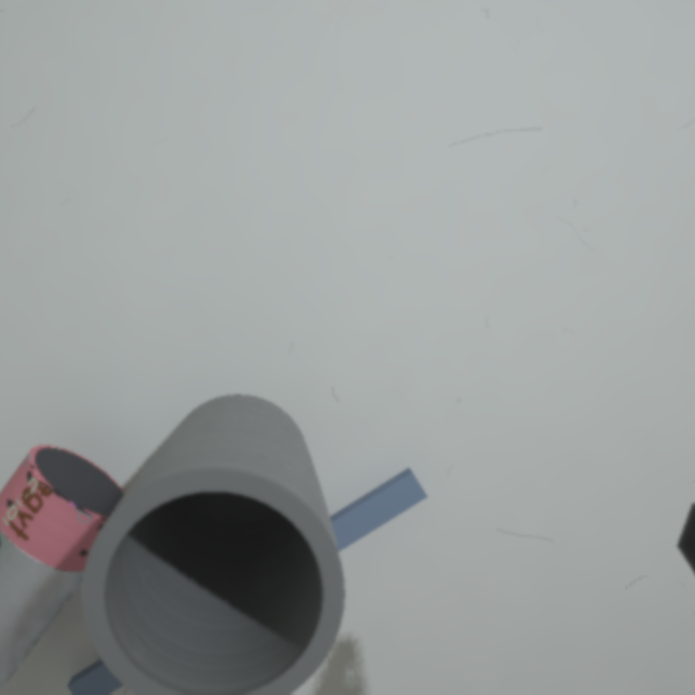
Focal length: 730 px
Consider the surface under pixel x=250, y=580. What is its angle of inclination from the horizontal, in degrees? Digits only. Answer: 88
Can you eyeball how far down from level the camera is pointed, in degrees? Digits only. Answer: 81
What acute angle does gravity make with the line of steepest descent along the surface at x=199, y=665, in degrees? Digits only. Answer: 1
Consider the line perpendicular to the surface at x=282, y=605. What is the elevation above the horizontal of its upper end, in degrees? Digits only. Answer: 1
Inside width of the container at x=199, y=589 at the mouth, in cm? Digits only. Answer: 4.0
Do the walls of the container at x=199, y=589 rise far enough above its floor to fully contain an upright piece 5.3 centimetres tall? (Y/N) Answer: Y
